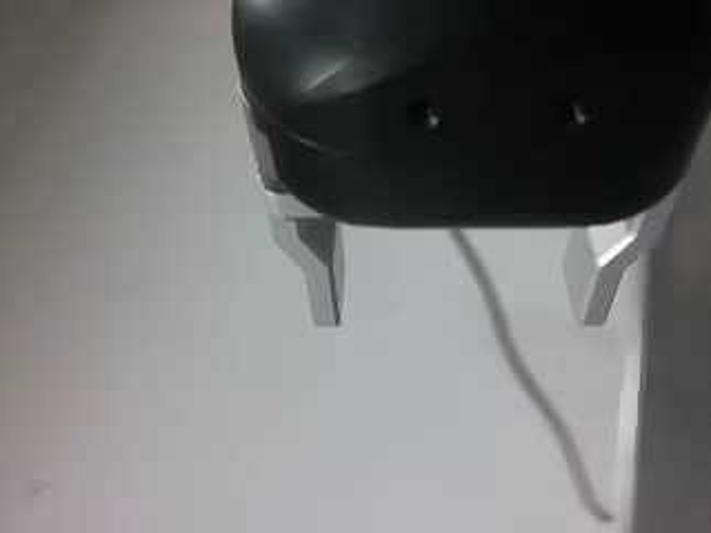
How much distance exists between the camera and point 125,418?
43.9 centimetres

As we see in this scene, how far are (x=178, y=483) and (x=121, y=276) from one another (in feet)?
0.559

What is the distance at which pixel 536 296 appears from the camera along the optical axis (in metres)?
0.422

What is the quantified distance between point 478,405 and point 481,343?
0.135 feet

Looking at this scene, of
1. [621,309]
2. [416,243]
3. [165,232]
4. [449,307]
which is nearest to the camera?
[621,309]

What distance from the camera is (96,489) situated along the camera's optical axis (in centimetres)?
42.0

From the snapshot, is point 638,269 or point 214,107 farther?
point 214,107

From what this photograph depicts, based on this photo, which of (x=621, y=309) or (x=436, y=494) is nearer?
(x=436, y=494)

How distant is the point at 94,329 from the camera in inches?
19.12

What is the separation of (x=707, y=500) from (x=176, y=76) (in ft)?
1.736

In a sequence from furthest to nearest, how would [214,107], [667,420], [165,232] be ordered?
[214,107], [165,232], [667,420]

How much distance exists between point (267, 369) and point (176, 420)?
0.208 feet

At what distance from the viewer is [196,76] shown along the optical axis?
0.614 meters

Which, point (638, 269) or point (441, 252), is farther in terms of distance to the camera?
point (441, 252)

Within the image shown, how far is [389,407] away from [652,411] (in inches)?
5.86

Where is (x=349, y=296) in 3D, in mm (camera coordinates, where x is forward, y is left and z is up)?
(454, 4, -20)

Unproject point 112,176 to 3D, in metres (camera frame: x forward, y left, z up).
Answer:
(0.569, 0.197, 0.073)

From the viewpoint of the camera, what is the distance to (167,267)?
505mm

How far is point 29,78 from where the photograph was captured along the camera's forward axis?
0.665 meters

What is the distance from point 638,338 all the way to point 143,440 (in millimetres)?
308

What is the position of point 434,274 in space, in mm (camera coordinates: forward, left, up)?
(448, -53, -5)

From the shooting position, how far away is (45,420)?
1.507 feet

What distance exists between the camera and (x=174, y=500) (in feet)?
1.334
